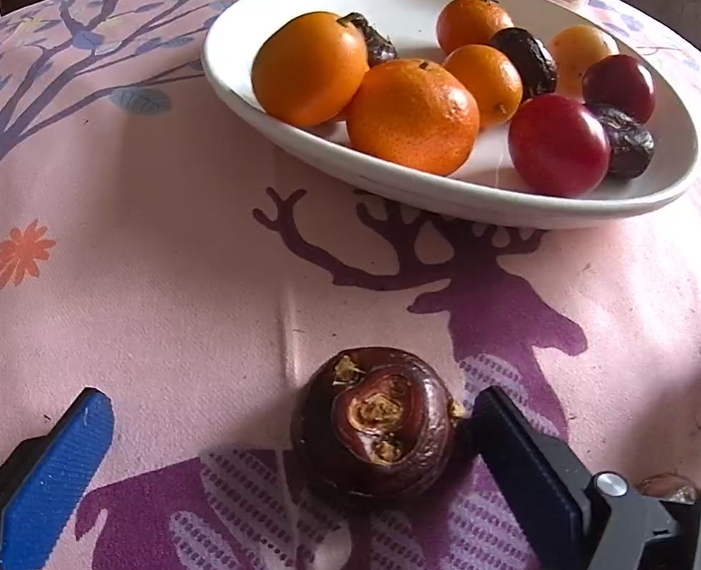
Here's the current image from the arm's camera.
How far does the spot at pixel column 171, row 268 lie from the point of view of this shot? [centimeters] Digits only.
14.2

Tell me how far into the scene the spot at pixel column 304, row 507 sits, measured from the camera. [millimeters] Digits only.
102

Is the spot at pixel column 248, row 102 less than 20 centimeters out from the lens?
Yes.

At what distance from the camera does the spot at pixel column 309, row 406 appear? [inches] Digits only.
4.0

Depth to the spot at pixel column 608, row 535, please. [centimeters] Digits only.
5.7

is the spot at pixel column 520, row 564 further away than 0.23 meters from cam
No.

